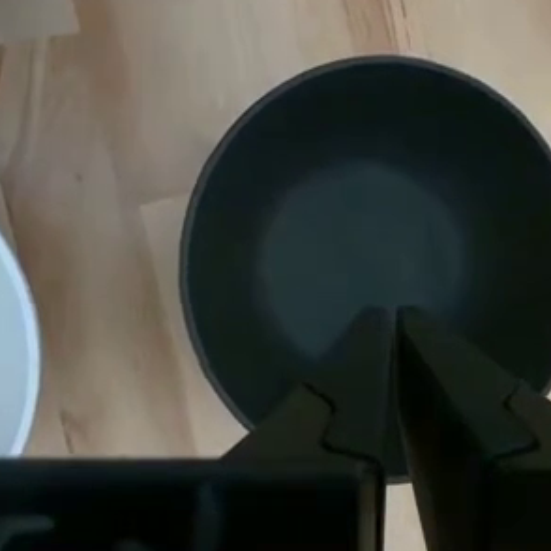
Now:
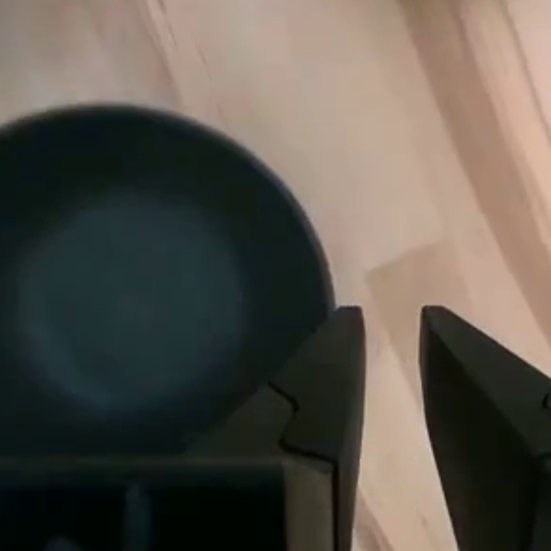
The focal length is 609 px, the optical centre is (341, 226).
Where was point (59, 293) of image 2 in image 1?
[289, 244]
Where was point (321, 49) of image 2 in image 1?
[527, 76]
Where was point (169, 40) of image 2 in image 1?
[405, 42]
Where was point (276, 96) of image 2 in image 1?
hidden
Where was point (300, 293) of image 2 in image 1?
[538, 269]
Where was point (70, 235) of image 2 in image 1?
[311, 190]
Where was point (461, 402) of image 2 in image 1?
on the gripper
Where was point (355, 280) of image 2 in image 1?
hidden
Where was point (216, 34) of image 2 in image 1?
[444, 46]
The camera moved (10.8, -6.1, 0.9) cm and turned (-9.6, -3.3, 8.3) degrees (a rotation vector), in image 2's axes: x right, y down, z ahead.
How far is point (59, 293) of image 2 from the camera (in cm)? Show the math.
Match in image 1: (289, 244)
Lens distortion: small
Corrected for the turn = (289, 244) rotated by (9.6, 3.3, -8.3) degrees = (320, 147)
Disparity in x = 320 − 59 = 261 px
Pixels from centre = 320 − 341 = -21 px
Depth = (focal length × move right − pixels from centre × move ahead) / disparity = (609 × 10.8 − (-21) × 0.9) / 261 = (6577.2 − (-18.9)) / 261 = 6596.1 / 261 = 25.3 cm
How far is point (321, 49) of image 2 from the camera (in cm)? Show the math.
Match in image 1: (527, 76)
Lens distortion: small
Corrected for the turn = (527, 76) rotated by (9.6, 3.3, -8.3) degrees = (546, -73)
Disparity in x = 546 − 321 = 225 px
Pixels from centre = 546 − 341 = 205 px
Depth = (focal length × move right − pixels from centre × move ahead) / disparity = (609 × 10.8 − 205 × 0.9) / 225 = (6577.2 − 184.5) / 225 = 6392.7 / 225 = 28.4 cm
